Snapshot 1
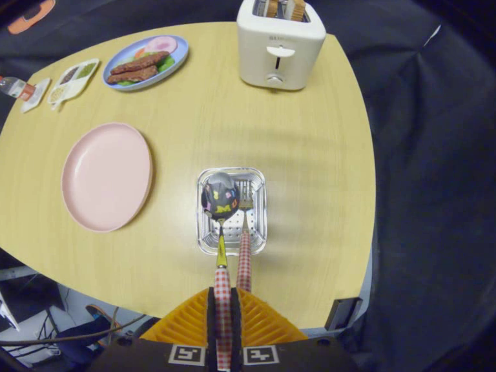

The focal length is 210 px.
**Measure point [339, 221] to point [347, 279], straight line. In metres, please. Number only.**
0.117

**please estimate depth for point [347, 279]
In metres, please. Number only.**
0.290

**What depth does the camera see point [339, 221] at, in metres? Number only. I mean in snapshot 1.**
0.311

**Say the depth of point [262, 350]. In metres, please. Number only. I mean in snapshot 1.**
0.056

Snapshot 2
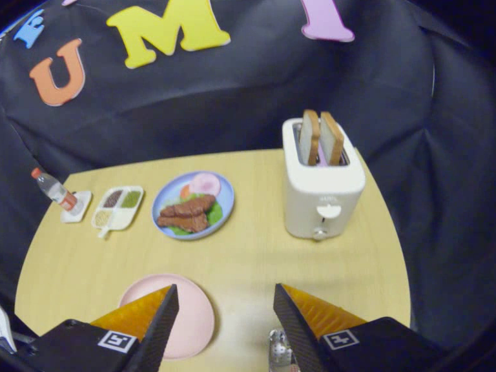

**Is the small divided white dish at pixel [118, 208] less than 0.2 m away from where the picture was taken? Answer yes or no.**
No

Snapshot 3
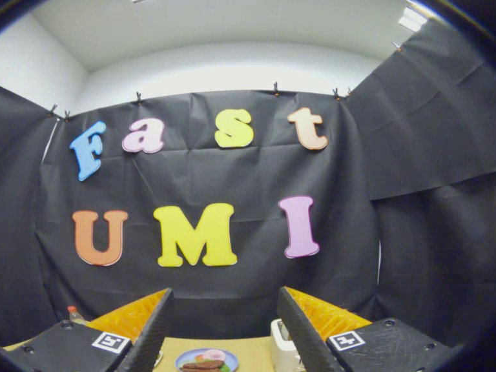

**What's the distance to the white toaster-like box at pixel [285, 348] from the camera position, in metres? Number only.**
0.359

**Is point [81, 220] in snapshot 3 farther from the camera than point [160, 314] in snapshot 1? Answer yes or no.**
Yes

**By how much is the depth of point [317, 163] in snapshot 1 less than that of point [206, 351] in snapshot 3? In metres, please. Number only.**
0.149

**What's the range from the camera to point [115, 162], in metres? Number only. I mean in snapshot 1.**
0.310

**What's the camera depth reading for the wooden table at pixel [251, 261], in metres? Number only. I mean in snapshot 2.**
0.373

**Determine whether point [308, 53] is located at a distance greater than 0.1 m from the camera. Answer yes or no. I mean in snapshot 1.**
Yes

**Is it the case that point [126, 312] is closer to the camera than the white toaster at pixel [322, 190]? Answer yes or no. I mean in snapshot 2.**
Yes

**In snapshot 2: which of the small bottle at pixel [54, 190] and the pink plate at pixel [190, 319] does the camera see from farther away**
small bottle

